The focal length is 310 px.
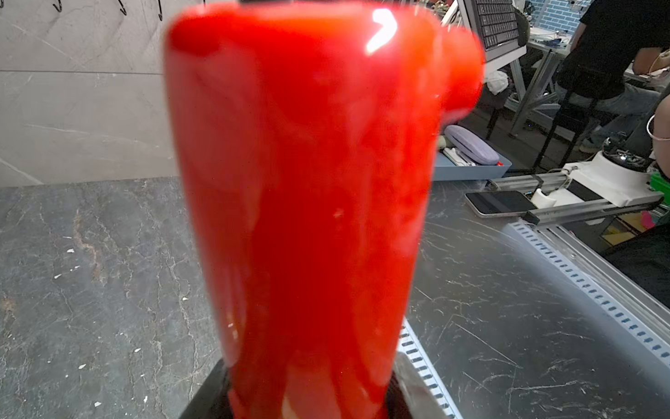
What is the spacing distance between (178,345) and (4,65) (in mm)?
551

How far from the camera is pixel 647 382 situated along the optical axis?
44.4cm

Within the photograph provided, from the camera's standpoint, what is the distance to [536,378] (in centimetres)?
42.5

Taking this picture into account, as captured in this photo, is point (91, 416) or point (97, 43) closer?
point (91, 416)

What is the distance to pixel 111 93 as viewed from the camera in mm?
567

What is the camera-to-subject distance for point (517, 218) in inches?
27.39

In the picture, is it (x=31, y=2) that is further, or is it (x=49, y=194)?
(x=49, y=194)

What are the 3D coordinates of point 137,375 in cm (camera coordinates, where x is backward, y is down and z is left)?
(-34.4, 17.9, 22.9)

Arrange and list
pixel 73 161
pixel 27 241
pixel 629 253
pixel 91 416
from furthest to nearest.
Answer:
pixel 629 253, pixel 73 161, pixel 27 241, pixel 91 416

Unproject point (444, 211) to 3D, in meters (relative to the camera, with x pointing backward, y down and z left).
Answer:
(-0.677, 0.003, -0.231)

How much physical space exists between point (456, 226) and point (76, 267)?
0.667 m

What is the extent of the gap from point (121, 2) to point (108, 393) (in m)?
0.563

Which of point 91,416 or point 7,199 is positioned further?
point 7,199

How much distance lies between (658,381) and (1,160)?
44.45 inches

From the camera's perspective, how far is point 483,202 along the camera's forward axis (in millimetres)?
708

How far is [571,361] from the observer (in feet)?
1.477

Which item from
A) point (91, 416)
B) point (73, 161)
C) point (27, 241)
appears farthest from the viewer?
point (73, 161)

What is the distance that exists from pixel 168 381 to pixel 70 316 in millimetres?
168

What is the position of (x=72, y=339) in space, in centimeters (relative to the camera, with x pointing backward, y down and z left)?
(-35.9, 15.0, 32.4)

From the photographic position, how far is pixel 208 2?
0.541 meters

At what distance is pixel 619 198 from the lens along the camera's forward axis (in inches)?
29.77

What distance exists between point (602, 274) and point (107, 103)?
983 mm

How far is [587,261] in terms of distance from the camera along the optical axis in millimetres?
618
